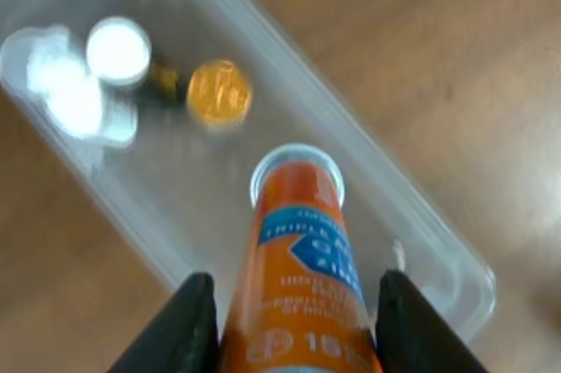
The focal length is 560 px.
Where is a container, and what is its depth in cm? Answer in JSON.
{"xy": [205, 26], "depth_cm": 41.0}
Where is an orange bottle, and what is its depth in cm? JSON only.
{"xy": [295, 355], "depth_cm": 7.4}
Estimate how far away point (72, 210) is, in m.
0.383
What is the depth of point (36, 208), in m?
0.381
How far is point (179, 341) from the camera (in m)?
0.070
